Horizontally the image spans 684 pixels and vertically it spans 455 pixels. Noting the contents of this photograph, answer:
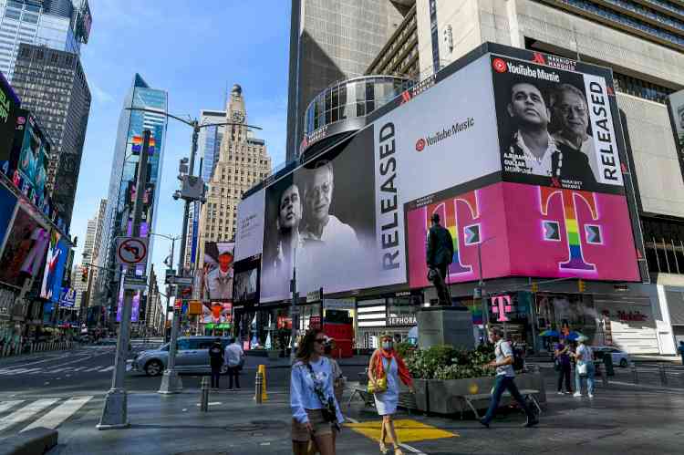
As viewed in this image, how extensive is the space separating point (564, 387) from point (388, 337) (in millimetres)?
12468

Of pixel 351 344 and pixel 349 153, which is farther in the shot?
pixel 349 153

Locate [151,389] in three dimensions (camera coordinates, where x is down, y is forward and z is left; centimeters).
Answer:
(638, 1747, 748)

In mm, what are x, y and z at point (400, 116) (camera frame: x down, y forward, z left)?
(-13148, 52500, -6951)

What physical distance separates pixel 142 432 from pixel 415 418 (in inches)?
243

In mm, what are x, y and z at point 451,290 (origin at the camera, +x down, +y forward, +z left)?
(6392, 45125, -11162)

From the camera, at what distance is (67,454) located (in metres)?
7.70

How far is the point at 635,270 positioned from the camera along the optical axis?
43.1 m

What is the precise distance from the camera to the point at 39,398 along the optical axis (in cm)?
1503

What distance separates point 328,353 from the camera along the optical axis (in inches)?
431

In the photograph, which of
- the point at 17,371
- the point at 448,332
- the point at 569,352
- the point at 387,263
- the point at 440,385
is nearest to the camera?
the point at 440,385

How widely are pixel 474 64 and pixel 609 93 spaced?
16.7 metres

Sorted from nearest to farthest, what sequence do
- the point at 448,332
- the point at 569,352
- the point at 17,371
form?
the point at 448,332
the point at 569,352
the point at 17,371

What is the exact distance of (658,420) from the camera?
1007 centimetres

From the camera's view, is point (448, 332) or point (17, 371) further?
point (17, 371)

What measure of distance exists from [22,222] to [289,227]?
116ft

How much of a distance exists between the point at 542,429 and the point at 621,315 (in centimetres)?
4272

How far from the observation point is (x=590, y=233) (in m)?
42.1

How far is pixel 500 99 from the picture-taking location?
141 feet

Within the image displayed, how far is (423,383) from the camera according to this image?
11.2m

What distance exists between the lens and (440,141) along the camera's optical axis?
46812mm

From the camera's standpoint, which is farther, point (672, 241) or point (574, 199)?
point (672, 241)

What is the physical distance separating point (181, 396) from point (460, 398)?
386 inches
